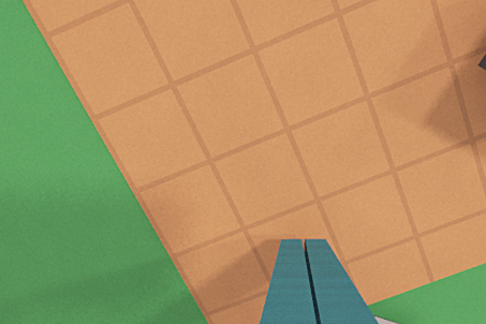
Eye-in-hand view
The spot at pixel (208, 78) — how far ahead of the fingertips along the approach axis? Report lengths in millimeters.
6 mm.
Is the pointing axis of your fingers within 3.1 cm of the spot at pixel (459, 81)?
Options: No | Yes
No
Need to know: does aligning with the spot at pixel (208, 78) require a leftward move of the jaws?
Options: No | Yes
Yes
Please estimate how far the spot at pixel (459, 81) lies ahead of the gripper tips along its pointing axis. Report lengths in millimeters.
7 mm.
